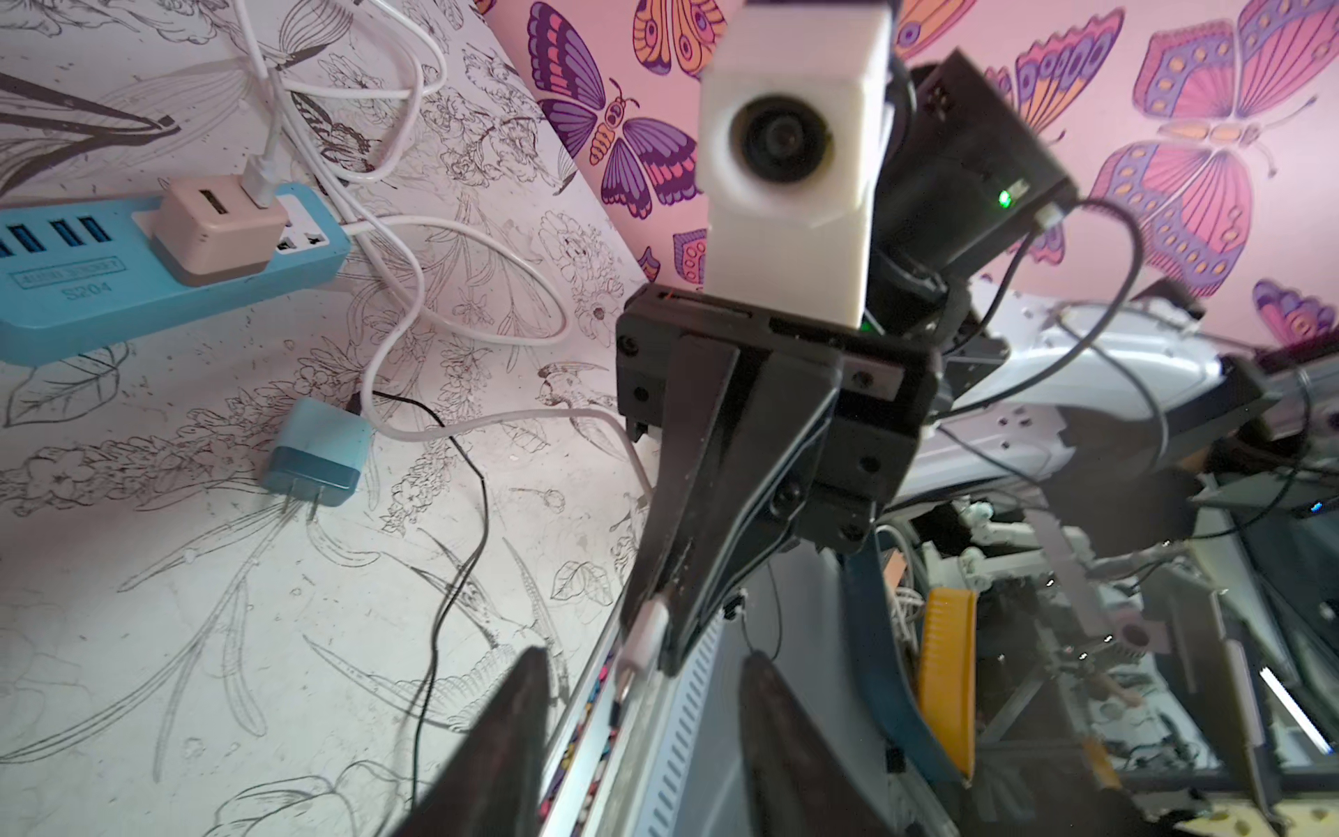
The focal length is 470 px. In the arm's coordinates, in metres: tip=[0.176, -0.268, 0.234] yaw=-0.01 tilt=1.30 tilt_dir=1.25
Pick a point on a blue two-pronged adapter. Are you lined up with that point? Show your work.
Blue two-pronged adapter: pixel (323, 443)
Where the gripper would land if lowered straight down: (648, 676)
Offset right in the picture ~ -0.044 m
Offset up in the picture ~ 0.128 m
Picture right, in the arm's axes = (cos(yaw), sin(yaw)) = (cos(-0.01), sin(-0.01)) = (1.000, -0.010)
Picture up, in the arm's axes = (-sin(yaw), cos(yaw)) = (0.010, 1.000)
Move = offset right * picture right + offset up * picture up = -0.044 * (1.000, -0.010) + 0.128 * (0.010, 1.000) = (-0.043, 0.128) m
New position = tip + move = (0.176, -0.268) + (-0.043, 0.128) = (0.133, -0.140) m
Distance to move = sqrt((-0.043)**2 + 0.128**2) = 0.135 m
Lined up (within 0.02 m)? 0.135 >= 0.02, so no
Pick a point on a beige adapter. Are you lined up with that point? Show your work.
Beige adapter: pixel (216, 236)
Where the gripper would land if lowered straight down: (648, 676)
Offset right in the picture ~ -0.124 m
Offset up in the picture ~ 0.170 m
Picture right, in the arm's axes = (cos(yaw), sin(yaw)) = (cos(-0.01), sin(-0.01)) = (1.000, -0.010)
Picture up, in the arm's axes = (-sin(yaw), cos(yaw)) = (0.010, 1.000)
Move = offset right * picture right + offset up * picture up = -0.124 * (1.000, -0.010) + 0.170 * (0.010, 1.000) = (-0.122, 0.171) m
New position = tip + move = (0.176, -0.268) + (-0.122, 0.171) = (0.054, -0.097) m
Distance to move = sqrt((-0.122)**2 + 0.171**2) = 0.210 m
Lined up (within 0.02 m)? 0.210 >= 0.02, so no
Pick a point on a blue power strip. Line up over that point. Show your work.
Blue power strip: pixel (91, 291)
Where the gripper would land if lowered straight down: (648, 676)
Offset right in the picture ~ -0.148 m
Offset up in the picture ~ 0.146 m
Picture right, in the arm's axes = (cos(yaw), sin(yaw)) = (cos(-0.01), sin(-0.01)) = (1.000, -0.010)
Picture up, in the arm's axes = (-sin(yaw), cos(yaw)) = (0.010, 1.000)
Move = offset right * picture right + offset up * picture up = -0.148 * (1.000, -0.010) + 0.146 * (0.010, 1.000) = (-0.147, 0.147) m
New position = tip + move = (0.176, -0.268) + (-0.147, 0.147) = (0.029, -0.121) m
Distance to move = sqrt((-0.147)**2 + 0.147**2) = 0.208 m
Lined up already (within 0.02 m)? 0.208 >= 0.02, so no
